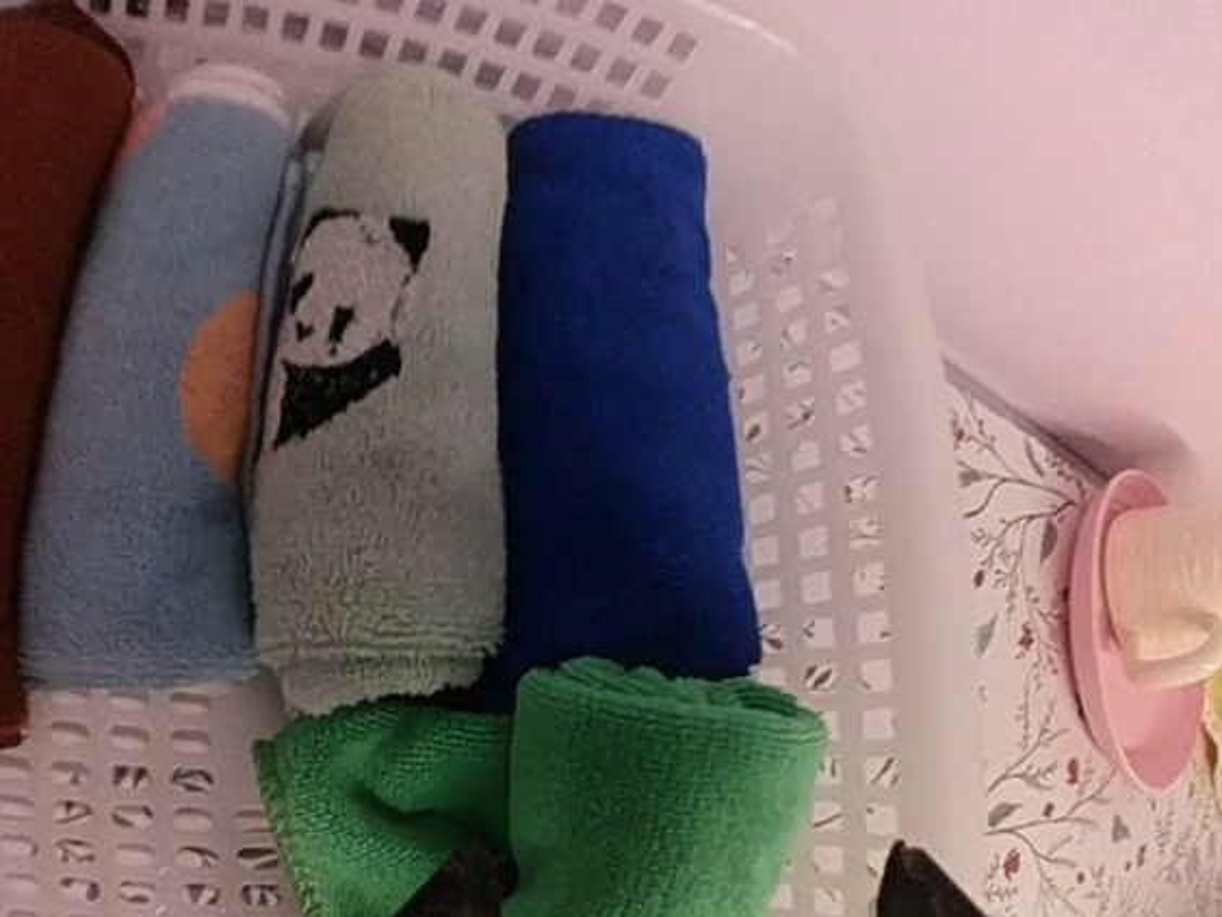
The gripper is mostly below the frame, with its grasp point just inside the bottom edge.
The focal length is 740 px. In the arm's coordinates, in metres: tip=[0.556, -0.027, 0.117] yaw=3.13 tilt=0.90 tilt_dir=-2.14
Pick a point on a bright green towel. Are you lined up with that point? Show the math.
Bright green towel: pixel (661, 792)
Spot straight below the gripper: (638, 866)
Error right in the image ~ 0.003 m
Error up in the image ~ 0.012 m
Image right, in the arm's axes = (cos(yaw), sin(yaw)) = (cos(3.13), sin(3.13)) = (-1.000, 0.012)
Image up, in the arm's axes = (-sin(yaw), cos(yaw)) = (-0.012, -1.000)
Move = error right * image right + error up * image up = 0.003 * (-1.000, 0.012) + 0.012 * (-0.012, -1.000) = (-0.003, -0.012) m
Target = tip + move = (0.556, -0.027) + (-0.003, -0.012) = (0.553, -0.039) m
Distance to move = sqrt((-0.003)**2 + (-0.012)**2) = 0.012 m
Lined up (within 0.02 m)? 0.012 < 0.02, so yes
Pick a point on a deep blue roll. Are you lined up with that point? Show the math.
Deep blue roll: pixel (618, 443)
Spot straight below the gripper: (638, 866)
Error right in the image ~ 0.009 m, after correcting for the viewing angle (in raw pixels, the point is left of the landing spot)
Error up in the image ~ 0.078 m
Image right, in the arm's axes = (cos(yaw), sin(yaw)) = (cos(3.13), sin(3.13)) = (-1.000, 0.012)
Image up, in the arm's axes = (-sin(yaw), cos(yaw)) = (-0.012, -1.000)
Move = error right * image right + error up * image up = 0.009 * (-1.000, 0.012) + 0.078 * (-0.012, -1.000) = (-0.010, -0.078) m
Target = tip + move = (0.556, -0.027) + (-0.010, -0.078) = (0.546, -0.105) m
Distance to move = sqrt((-0.010)**2 + (-0.078)**2) = 0.079 m
Lined up (within 0.02 m)? 0.079 >= 0.02, so no
